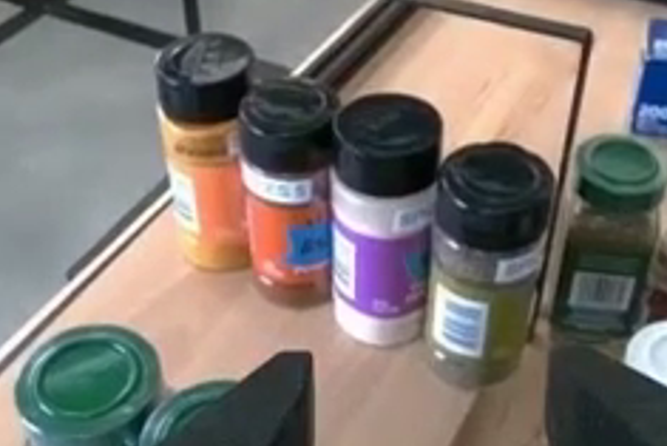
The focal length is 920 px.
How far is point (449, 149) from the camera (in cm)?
60.8
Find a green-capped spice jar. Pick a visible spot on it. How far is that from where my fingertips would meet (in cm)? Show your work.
Where the fingertips would meet: pixel (423, 387), depth ~ 11.0 cm
Green-capped spice jar: pixel (89, 384), depth ~ 27.8 cm
Forward = object depth - fingertip depth = 27.8 - 11.0 = 16.8 cm
Right of the fingertips ~ -8.5 cm
Down from the fingertips ~ 2.9 cm
Distance = sqrt(forward**2 + right**2 + down**2) = sqrt(16.8**2 + (-8.5)**2 + 2.9**2) = 19.0 cm
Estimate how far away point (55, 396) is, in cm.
27.5
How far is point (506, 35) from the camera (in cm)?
71.4
